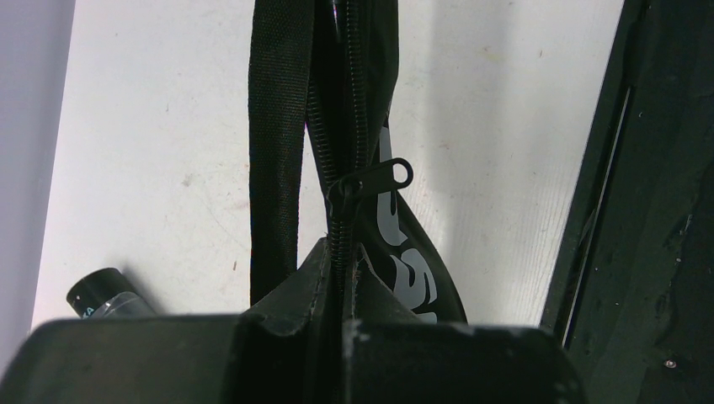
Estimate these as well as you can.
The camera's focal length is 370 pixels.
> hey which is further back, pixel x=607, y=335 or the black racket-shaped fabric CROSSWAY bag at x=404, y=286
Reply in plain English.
Comparing pixel x=607, y=335 with the black racket-shaped fabric CROSSWAY bag at x=404, y=286, the object at greater depth is pixel x=607, y=335.
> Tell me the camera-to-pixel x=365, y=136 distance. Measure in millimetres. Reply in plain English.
The z-distance from the camera to pixel x=365, y=136 is 130 millimetres.
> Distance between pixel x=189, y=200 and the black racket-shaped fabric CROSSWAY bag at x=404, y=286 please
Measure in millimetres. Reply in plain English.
distance from pixel x=189, y=200 to the black racket-shaped fabric CROSSWAY bag at x=404, y=286 is roughly 392 millimetres
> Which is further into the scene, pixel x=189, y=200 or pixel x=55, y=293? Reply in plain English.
Between pixel x=189, y=200 and pixel x=55, y=293, the object deeper in the scene is pixel x=55, y=293.
